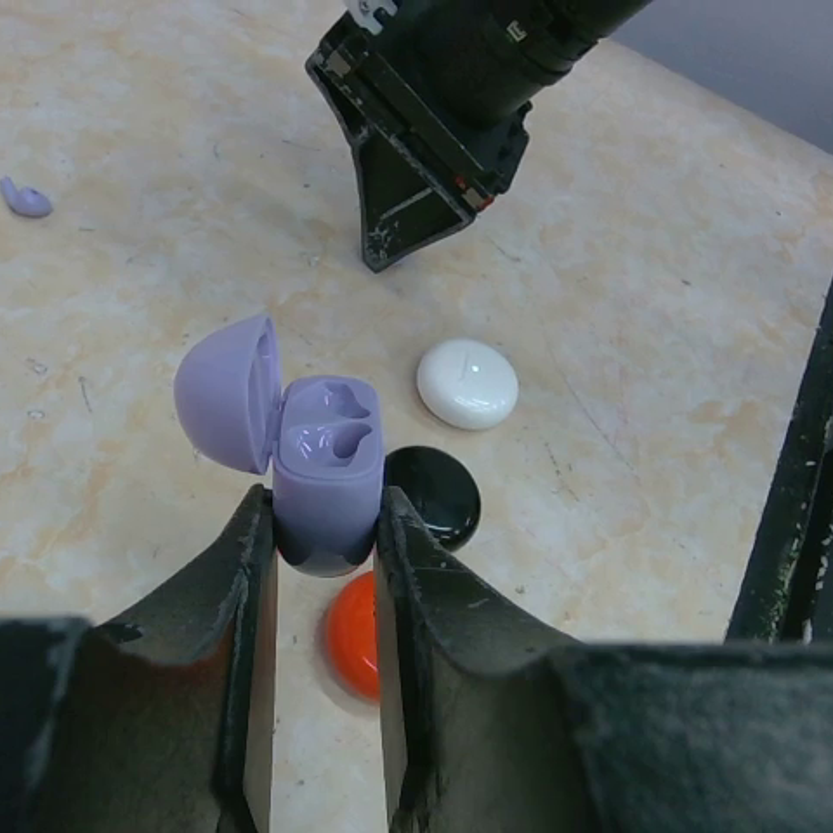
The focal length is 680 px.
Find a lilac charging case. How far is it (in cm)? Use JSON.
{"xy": [314, 429], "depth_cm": 12.3}
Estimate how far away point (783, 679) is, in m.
0.032
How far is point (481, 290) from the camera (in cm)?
38.7
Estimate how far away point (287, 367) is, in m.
0.326
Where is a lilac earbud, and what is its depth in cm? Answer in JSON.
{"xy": [30, 203], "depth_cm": 34.2}
